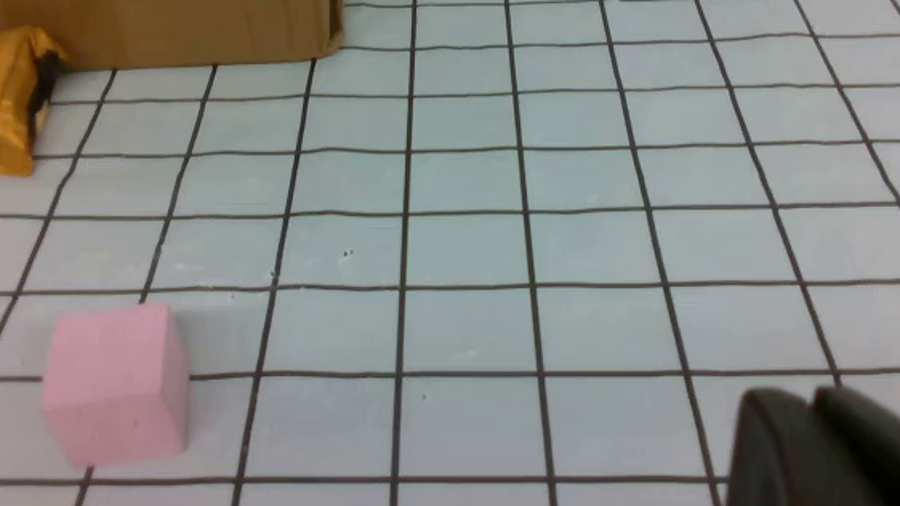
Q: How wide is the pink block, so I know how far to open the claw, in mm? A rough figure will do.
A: 48 mm
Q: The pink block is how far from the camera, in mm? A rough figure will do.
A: 304 mm
